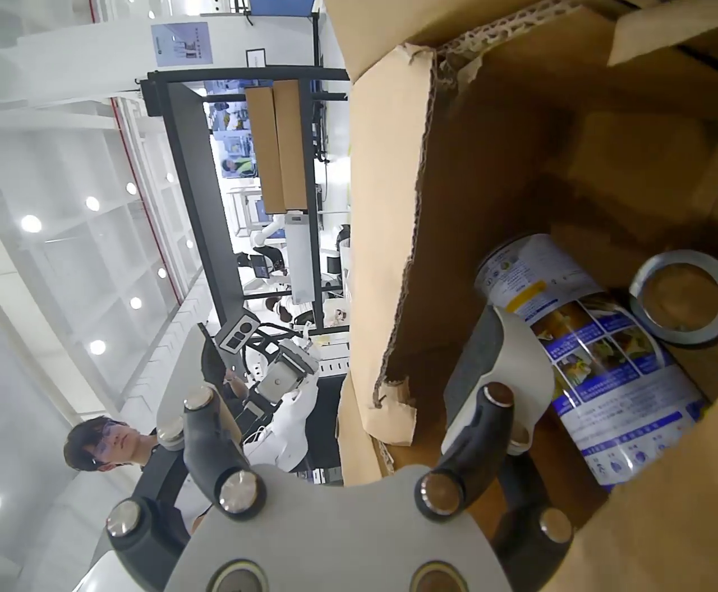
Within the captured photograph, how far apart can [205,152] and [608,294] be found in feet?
3.233

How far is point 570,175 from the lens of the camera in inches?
7.46

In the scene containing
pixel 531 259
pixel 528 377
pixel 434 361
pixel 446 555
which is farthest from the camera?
pixel 434 361

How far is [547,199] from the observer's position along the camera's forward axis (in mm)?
208

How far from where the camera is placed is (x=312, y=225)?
0.779 metres

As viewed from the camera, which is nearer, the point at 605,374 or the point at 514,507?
the point at 514,507

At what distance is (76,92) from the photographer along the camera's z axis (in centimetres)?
287.2

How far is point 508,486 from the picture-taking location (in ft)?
0.256

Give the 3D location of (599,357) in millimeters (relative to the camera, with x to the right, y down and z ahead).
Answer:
(124, 32, 134)

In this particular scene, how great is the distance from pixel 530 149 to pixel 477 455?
0.724 feet

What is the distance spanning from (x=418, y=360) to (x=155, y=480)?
0.752ft

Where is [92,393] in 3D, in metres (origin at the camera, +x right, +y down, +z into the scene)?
(-3.460, 1.268, 3.363)

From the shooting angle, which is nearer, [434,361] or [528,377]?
[528,377]

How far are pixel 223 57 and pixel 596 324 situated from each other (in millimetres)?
4365

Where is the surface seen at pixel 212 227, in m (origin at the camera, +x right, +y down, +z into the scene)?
(-0.436, -0.204, 0.804)

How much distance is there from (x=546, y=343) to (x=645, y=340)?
45 mm

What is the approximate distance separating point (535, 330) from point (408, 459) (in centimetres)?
12.5

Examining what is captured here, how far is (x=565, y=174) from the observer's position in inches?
7.56

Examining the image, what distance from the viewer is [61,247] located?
341.0 cm

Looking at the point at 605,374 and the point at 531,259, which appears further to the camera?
the point at 531,259

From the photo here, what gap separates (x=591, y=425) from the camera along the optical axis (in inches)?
5.24

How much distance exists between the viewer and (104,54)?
9.028 feet

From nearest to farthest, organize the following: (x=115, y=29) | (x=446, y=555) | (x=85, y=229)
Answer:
(x=446, y=555) → (x=115, y=29) → (x=85, y=229)
